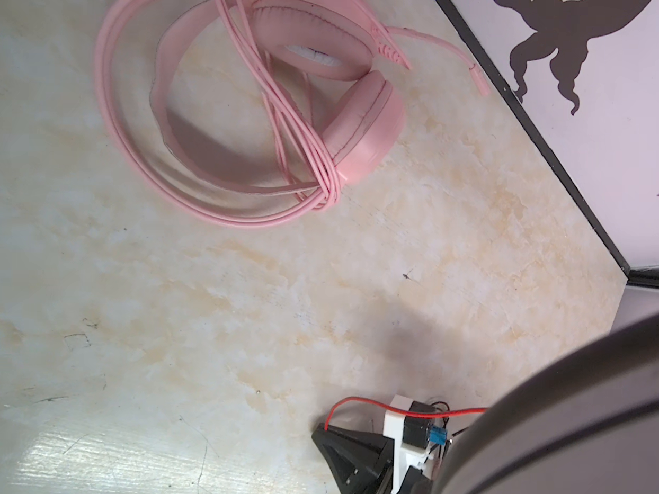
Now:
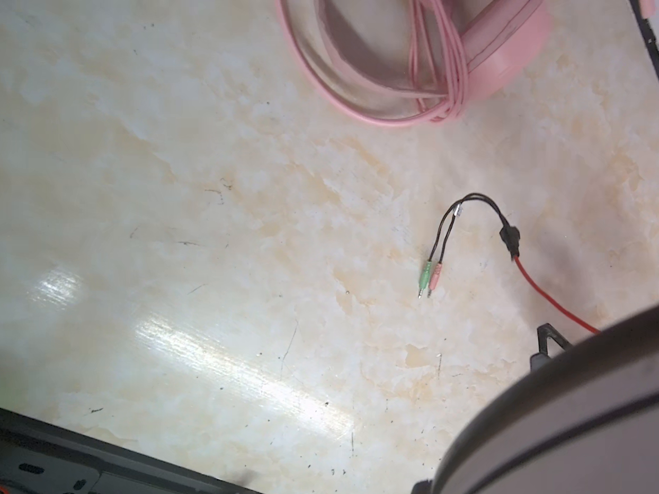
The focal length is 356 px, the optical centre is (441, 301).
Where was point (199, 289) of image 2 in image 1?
[78, 443]
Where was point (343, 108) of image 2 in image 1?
[213, 216]
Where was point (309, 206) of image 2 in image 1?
[196, 319]
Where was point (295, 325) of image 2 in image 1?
[205, 443]
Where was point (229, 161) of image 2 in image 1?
[88, 298]
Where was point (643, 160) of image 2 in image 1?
[522, 191]
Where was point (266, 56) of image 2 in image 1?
[113, 183]
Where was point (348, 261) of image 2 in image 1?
[253, 361]
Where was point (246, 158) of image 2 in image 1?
[109, 291]
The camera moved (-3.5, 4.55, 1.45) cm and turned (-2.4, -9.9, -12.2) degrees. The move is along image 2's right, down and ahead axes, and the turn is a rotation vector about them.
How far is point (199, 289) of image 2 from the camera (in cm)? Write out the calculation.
In image 1: (78, 443)
Lens distortion: small, but non-square pixels can throw off triangulation
Estimated depth ≈ 32.2 cm
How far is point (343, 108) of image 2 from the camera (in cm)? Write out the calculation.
In image 1: (213, 216)
Lens distortion: small, but non-square pixels can throw off triangulation
Estimated depth ≈ 32.8 cm
